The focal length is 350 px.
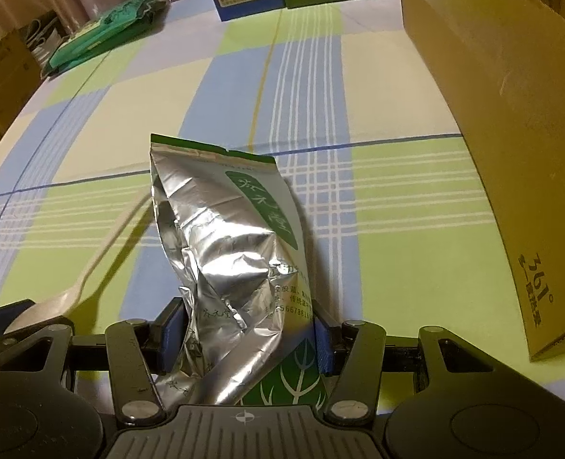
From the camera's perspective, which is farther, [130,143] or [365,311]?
[130,143]

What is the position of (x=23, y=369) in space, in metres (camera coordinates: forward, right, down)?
(0.064, -0.061, 0.035)

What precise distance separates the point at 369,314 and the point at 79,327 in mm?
184

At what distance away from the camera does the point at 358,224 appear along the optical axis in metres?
0.212

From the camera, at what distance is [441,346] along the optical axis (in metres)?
0.084

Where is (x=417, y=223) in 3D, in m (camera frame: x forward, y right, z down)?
(0.203, 0.081, -0.003)

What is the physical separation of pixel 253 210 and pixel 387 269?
0.091 metres

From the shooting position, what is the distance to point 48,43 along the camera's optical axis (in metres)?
1.089

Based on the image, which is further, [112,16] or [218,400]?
[112,16]

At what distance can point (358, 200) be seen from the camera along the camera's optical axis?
221 millimetres

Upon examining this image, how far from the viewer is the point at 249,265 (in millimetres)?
125

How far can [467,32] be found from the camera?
0.537 feet

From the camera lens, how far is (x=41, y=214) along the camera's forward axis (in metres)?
0.288

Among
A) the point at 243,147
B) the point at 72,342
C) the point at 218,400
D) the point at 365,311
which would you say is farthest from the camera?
the point at 243,147

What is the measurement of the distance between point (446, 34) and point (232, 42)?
265mm

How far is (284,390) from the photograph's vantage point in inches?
4.44

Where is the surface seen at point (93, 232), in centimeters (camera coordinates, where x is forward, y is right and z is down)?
(25.7, -15.0, 0.3)

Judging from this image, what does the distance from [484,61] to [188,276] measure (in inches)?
7.14

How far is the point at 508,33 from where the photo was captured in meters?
0.116

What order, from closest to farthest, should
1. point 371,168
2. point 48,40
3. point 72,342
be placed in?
point 72,342, point 371,168, point 48,40

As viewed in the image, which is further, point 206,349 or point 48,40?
point 48,40

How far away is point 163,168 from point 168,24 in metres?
0.462

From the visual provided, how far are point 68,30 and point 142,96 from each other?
137.0cm
